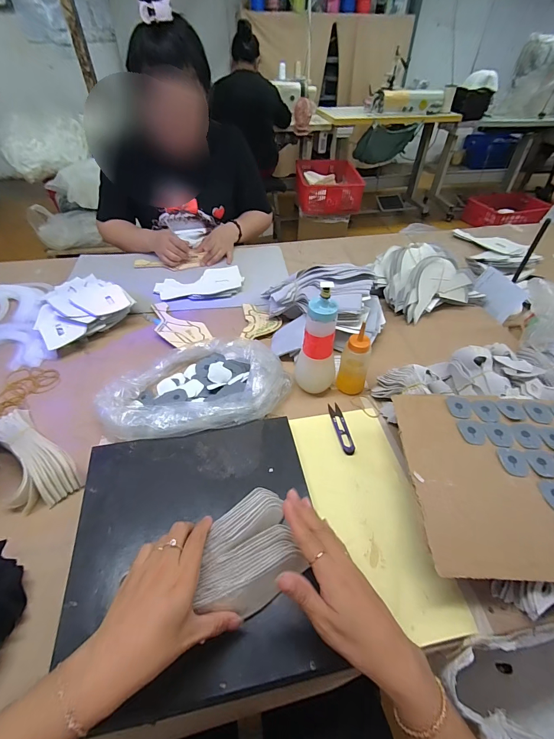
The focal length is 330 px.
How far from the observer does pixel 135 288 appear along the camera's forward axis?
81.1 cm

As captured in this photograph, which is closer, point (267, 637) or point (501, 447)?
point (267, 637)

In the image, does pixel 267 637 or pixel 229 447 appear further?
pixel 229 447

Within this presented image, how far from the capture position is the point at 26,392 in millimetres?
600

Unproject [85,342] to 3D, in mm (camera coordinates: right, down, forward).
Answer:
(-402, -58, 699)

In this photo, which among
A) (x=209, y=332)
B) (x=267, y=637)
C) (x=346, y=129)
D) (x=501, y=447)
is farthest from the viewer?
(x=346, y=129)

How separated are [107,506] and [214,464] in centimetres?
14.5

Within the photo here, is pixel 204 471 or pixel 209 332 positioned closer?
pixel 204 471

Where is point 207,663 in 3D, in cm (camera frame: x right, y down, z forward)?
(-7.1, 29.8, 33.8)

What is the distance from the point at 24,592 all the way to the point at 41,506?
0.108m

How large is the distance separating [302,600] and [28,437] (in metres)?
0.435

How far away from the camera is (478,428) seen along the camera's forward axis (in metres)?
0.466

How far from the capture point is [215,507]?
44.1 cm

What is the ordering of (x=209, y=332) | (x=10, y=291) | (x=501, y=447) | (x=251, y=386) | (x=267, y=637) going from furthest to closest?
(x=10, y=291), (x=209, y=332), (x=251, y=386), (x=501, y=447), (x=267, y=637)

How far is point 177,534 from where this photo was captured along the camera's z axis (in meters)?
0.338

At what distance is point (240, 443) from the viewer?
50.8 centimetres

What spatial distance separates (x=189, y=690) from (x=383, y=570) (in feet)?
0.787

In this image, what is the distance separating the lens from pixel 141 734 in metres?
0.388

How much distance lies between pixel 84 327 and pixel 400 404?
618mm

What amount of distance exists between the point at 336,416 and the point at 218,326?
335 mm

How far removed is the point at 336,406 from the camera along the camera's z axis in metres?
0.582

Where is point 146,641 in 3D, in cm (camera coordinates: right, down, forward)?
(-10.5, 21.7, 26.7)

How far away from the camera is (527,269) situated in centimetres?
90.9
